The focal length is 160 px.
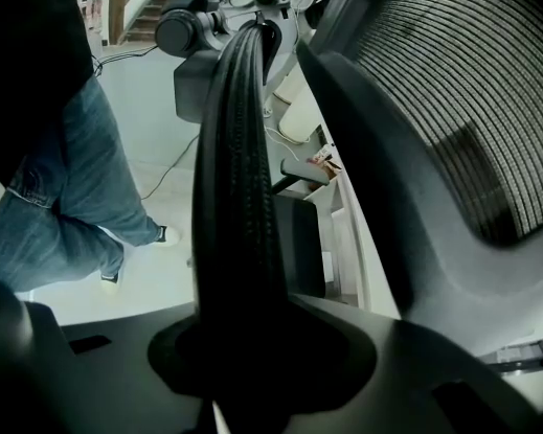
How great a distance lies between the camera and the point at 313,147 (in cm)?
130.5

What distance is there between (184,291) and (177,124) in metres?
1.078

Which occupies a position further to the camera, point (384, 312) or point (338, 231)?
point (338, 231)

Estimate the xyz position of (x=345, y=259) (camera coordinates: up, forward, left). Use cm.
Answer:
(-27.6, 96.5, -48.4)

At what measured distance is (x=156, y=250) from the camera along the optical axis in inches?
32.23

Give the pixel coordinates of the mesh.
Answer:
(478, 91)

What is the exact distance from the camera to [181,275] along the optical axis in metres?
0.846

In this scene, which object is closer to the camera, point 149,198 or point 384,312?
point 384,312

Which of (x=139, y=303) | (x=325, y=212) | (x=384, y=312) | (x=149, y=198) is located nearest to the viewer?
(x=384, y=312)

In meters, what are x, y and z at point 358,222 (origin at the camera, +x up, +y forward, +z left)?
(-0.021, 0.624, -0.364)

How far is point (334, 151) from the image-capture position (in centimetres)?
108.9

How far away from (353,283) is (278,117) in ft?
4.632

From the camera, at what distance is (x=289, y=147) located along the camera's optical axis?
1186 mm

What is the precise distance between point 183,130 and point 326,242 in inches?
48.42

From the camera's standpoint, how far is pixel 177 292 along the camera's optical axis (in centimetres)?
80.4

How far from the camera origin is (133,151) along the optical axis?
2.336ft

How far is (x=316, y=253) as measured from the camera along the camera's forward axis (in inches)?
28.12

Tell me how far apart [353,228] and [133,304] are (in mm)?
1240
